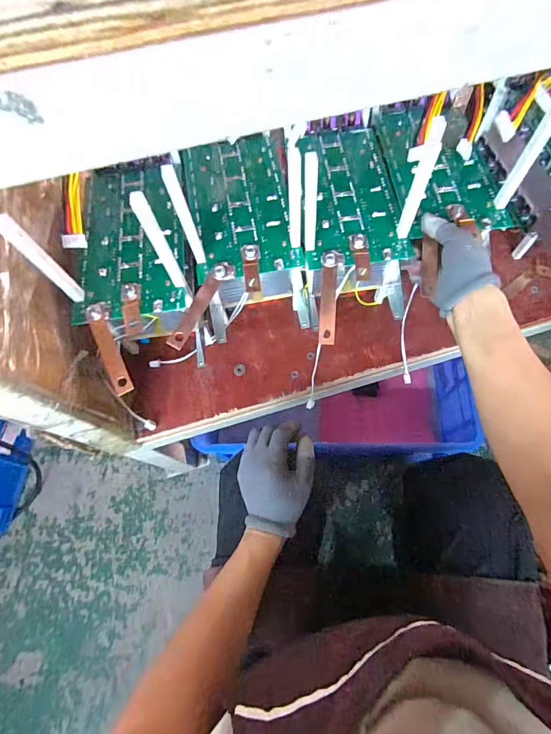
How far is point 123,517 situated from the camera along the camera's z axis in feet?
3.16

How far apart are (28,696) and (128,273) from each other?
0.97 meters

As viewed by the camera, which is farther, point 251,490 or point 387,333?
point 387,333

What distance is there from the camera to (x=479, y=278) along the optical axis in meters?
0.38

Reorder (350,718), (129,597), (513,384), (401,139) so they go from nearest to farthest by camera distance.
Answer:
(350,718) < (513,384) < (401,139) < (129,597)

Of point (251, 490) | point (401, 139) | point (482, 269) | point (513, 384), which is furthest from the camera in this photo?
point (401, 139)

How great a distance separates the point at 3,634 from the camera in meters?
0.91

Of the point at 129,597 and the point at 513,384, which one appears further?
the point at 129,597

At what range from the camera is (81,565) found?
37.12 inches

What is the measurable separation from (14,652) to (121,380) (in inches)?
34.18

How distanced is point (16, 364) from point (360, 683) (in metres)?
0.34

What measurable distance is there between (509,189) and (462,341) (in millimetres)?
209

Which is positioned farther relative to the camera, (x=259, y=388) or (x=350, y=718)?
(x=259, y=388)

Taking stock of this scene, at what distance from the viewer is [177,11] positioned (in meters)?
0.12

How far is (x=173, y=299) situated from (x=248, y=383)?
0.19m

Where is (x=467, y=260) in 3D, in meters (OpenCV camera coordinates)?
(0.209, -0.116, 0.395)

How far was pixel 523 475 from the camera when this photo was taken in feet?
1.10

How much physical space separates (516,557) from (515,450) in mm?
200

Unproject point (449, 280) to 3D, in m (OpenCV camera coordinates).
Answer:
(0.195, -0.098, 0.407)

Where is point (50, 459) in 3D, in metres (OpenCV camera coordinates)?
(-0.572, 0.233, 1.018)

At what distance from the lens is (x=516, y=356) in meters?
0.35

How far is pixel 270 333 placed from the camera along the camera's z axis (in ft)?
1.95

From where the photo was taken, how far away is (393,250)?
0.45 m
